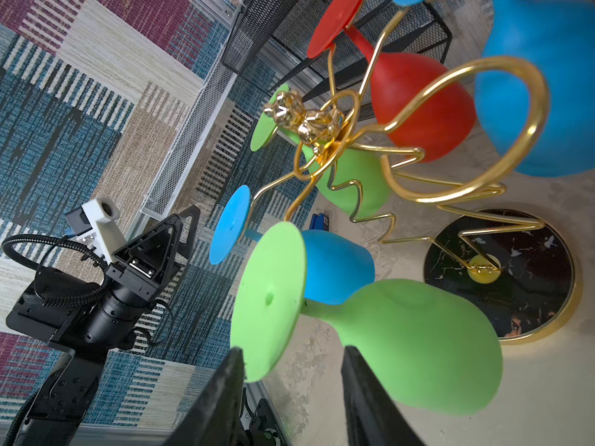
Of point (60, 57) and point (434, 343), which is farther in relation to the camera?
point (60, 57)

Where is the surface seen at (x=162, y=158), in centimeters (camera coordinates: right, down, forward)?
(-33.8, -15.2, 61.8)

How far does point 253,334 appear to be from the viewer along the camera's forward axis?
0.124 m

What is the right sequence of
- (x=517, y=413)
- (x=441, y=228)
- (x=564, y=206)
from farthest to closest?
(x=441, y=228)
(x=564, y=206)
(x=517, y=413)

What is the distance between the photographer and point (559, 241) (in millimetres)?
268

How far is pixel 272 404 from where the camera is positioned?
554 mm

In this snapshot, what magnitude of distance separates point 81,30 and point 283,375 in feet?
2.686

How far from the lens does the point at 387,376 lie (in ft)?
0.500

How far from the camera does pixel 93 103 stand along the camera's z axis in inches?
21.27

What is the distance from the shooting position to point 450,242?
35.8 cm

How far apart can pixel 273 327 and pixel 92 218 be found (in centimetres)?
32.4

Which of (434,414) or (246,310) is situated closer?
(246,310)

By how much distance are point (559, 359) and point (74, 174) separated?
0.832 metres

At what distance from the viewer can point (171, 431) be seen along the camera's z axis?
0.717 m

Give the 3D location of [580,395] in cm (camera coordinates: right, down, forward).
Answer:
(25.6, 14.6, 23.4)

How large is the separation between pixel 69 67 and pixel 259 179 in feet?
1.540

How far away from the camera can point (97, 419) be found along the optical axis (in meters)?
0.626
